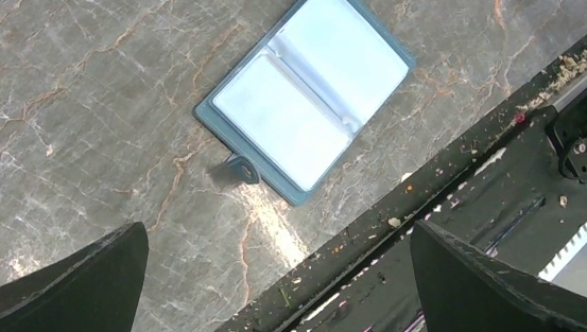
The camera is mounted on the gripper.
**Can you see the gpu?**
No.

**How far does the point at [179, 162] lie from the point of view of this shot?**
It's about 31.6 centimetres away.

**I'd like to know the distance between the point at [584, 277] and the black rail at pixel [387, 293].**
They're about 21.7 centimetres apart.

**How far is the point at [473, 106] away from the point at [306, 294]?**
About 22.4 centimetres, straight-line.

